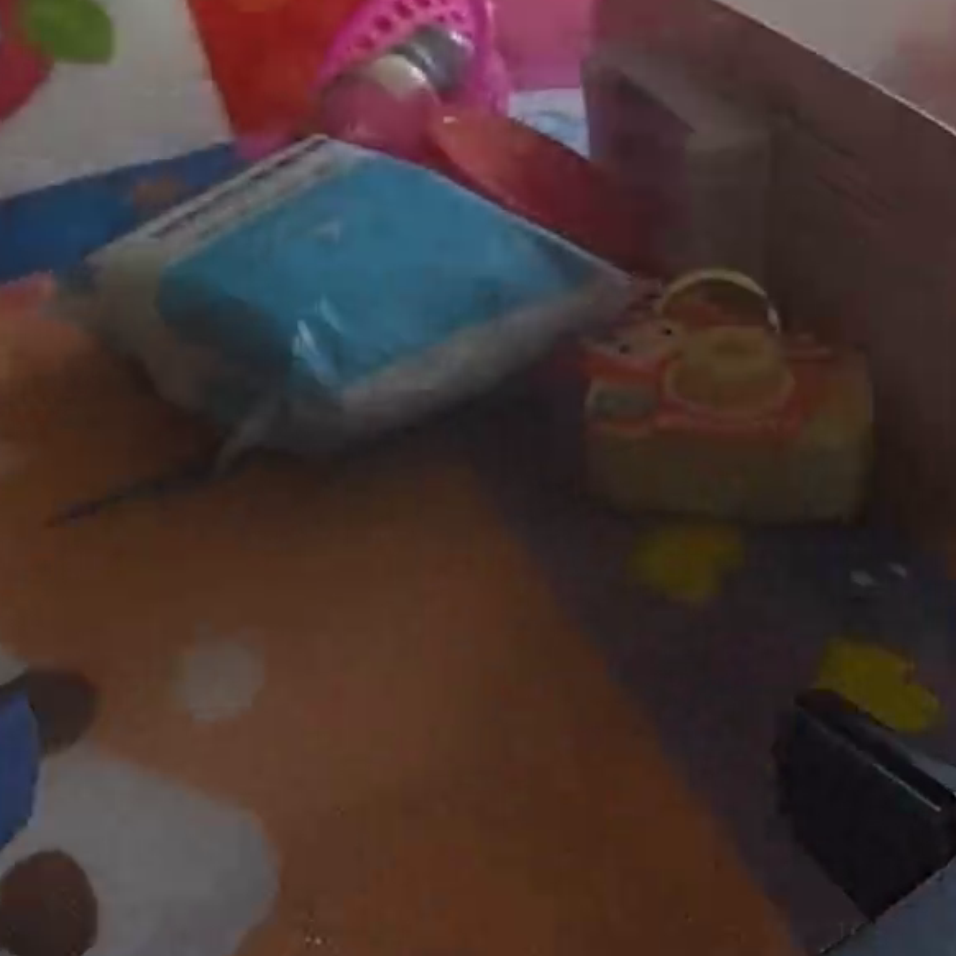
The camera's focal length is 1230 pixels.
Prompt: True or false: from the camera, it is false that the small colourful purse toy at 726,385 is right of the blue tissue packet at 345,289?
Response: False.

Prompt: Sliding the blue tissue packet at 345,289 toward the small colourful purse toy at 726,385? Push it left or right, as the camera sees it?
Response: Right.

